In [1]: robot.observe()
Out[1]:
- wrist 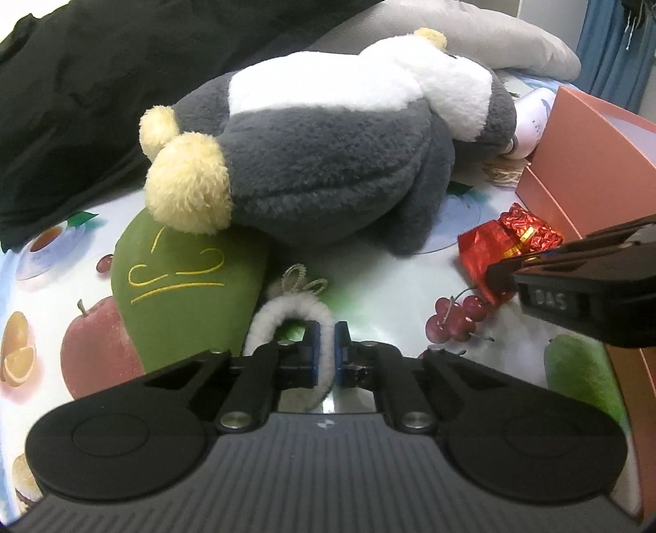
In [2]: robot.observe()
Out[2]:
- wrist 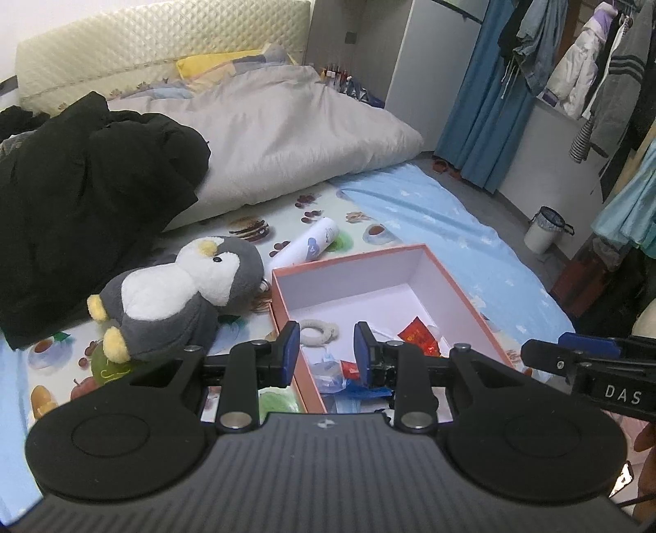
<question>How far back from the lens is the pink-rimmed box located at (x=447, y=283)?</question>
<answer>Approx. 52.7 centimetres.</answer>
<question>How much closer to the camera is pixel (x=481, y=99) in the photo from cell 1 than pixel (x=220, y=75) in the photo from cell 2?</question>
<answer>91.4 centimetres.</answer>
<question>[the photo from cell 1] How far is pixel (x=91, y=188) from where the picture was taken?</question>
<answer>Approx. 23.1 centimetres.</answer>
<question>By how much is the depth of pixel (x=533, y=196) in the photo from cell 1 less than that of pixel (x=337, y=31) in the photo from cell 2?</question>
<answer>140.7 centimetres.</answer>
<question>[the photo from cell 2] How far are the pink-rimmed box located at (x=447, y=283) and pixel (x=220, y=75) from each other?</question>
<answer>Approx. 121.7 centimetres.</answer>
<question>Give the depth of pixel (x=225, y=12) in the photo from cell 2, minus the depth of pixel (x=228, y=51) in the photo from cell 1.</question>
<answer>99.6 centimetres.</answer>
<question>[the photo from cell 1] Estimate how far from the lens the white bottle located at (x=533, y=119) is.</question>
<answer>Approx. 26.2 centimetres.</answer>
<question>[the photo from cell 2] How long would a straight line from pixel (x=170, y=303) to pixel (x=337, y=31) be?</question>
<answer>Approx. 201.3 centimetres.</answer>
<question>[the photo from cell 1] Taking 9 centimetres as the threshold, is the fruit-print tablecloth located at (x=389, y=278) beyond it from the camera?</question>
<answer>Yes.</answer>
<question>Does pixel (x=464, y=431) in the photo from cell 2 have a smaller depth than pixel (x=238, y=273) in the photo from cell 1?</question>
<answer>Yes.</answer>
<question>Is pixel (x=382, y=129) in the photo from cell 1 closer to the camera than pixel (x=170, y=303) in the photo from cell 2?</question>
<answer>Yes.</answer>
